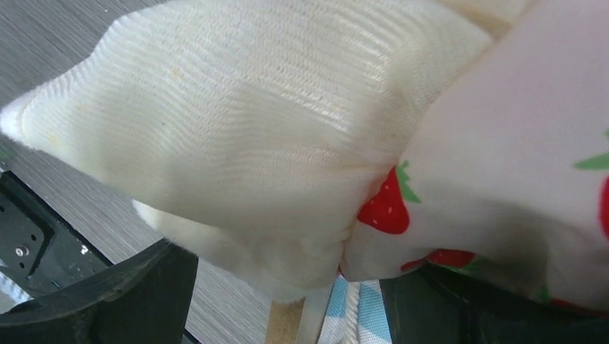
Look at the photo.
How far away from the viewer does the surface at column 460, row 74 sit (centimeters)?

7.2cm

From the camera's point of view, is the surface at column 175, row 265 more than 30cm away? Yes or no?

no

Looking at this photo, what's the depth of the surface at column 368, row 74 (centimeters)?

7.2cm

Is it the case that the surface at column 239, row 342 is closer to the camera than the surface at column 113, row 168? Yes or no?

no

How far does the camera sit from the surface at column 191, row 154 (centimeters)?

7.4cm

